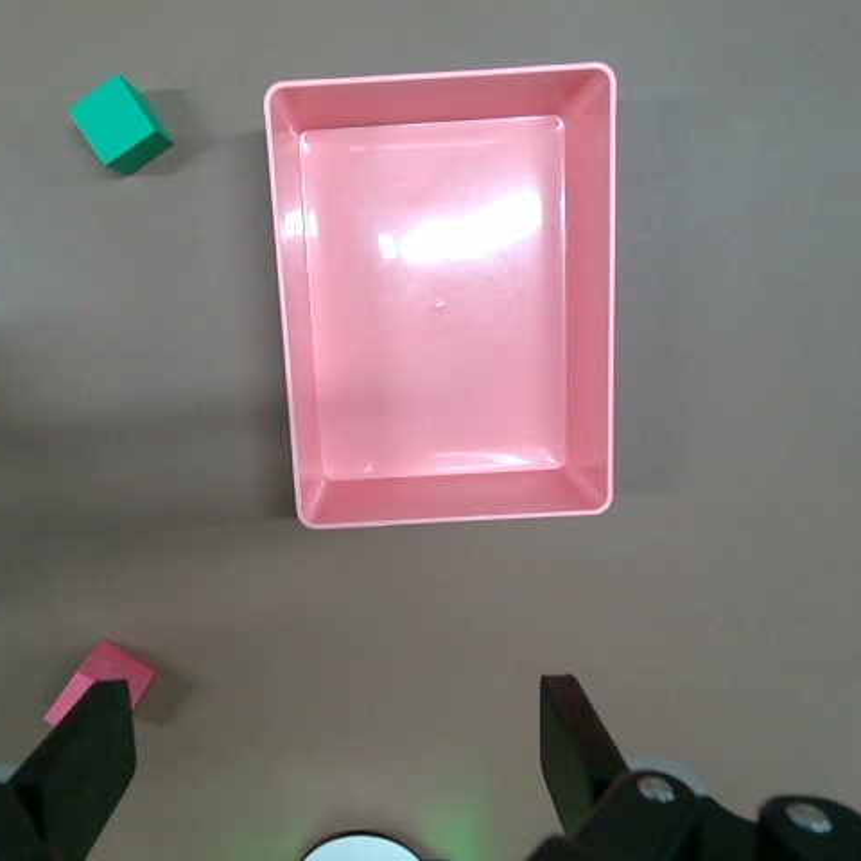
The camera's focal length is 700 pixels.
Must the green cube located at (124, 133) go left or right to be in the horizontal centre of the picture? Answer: right
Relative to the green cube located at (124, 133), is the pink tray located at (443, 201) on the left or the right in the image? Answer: right
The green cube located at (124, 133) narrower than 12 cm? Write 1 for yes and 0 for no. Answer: 1
